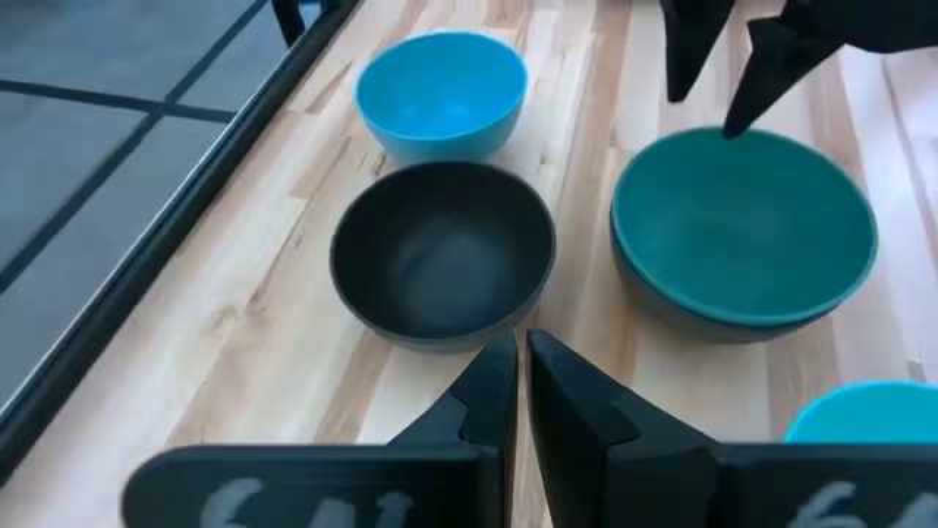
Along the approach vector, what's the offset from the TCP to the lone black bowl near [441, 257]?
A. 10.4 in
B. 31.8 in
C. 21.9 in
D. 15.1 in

A

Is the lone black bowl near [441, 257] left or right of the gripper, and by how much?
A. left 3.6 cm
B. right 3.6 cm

A

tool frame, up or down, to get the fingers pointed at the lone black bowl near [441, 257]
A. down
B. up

A

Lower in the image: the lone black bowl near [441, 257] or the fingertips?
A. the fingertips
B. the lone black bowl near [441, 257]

A

